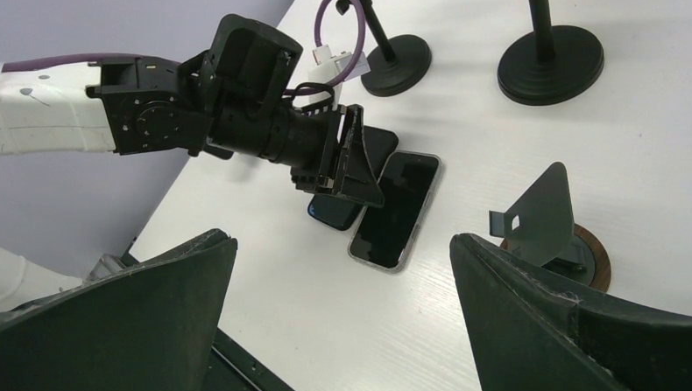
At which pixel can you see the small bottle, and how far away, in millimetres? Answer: Not in the image
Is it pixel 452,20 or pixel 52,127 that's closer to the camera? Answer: Pixel 52,127
